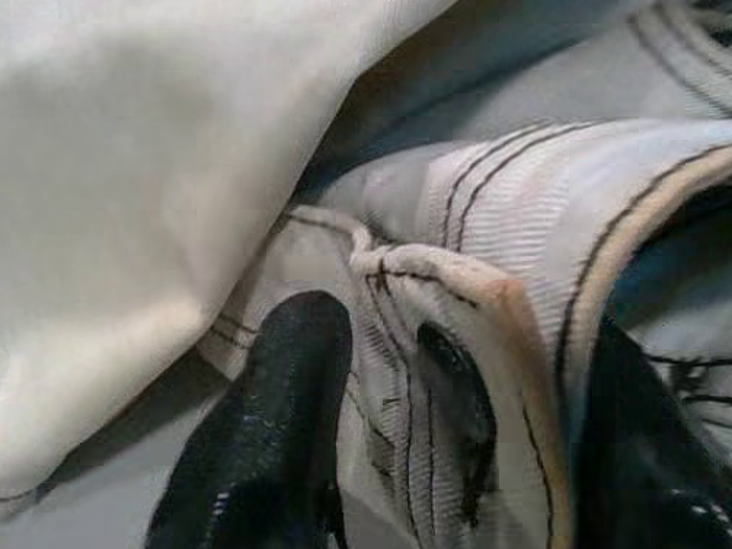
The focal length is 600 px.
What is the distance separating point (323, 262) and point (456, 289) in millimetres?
54

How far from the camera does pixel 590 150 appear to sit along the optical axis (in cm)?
7.1

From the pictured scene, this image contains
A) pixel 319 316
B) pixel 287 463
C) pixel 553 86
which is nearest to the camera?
pixel 287 463

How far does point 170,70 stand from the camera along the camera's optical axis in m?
0.127

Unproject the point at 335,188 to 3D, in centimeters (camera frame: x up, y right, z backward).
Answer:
(1.7, -0.6, -12.1)

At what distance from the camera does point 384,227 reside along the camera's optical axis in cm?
10.3

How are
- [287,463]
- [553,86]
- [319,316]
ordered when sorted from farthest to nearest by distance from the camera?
[553,86]
[319,316]
[287,463]

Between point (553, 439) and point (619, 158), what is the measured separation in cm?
3.2

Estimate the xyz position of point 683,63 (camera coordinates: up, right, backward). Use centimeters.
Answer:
(4.1, 6.1, -11.2)

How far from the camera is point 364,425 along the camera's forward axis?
0.105 metres

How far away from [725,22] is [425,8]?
9.1cm

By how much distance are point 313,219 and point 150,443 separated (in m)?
0.089

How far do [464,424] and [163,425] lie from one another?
0.122 meters

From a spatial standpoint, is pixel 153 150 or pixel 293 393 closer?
pixel 293 393

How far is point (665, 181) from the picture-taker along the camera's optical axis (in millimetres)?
60

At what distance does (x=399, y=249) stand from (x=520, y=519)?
0.131 ft

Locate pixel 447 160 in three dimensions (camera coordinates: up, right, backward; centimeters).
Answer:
(1.8, 1.3, -9.2)

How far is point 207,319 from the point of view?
149 mm

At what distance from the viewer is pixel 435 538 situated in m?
0.085

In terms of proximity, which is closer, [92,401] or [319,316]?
[319,316]

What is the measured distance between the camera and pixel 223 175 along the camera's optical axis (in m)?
0.127

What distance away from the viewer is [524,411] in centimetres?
6.2

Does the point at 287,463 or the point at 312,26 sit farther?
the point at 312,26
